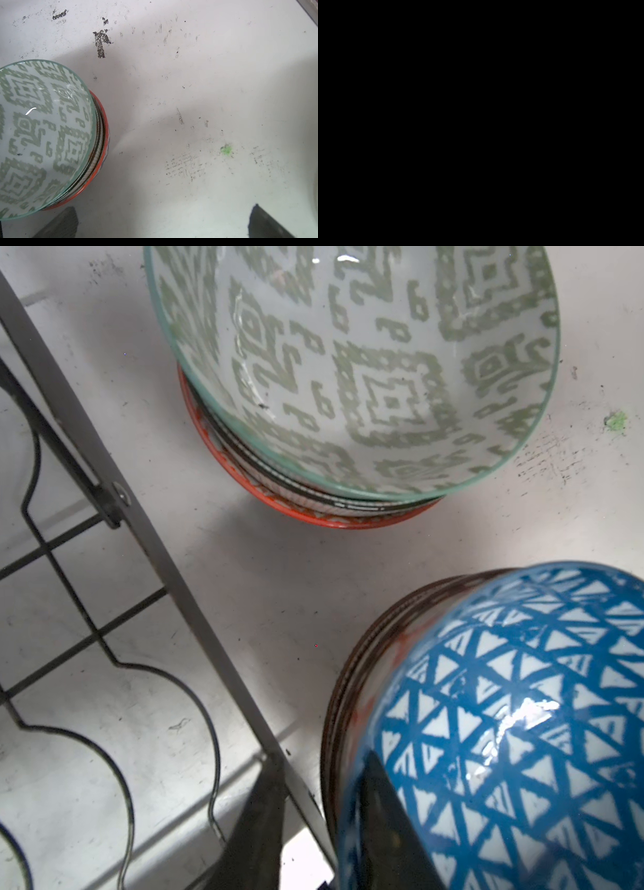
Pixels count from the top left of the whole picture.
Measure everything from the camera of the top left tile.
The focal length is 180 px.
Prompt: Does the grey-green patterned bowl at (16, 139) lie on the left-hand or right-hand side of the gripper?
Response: left

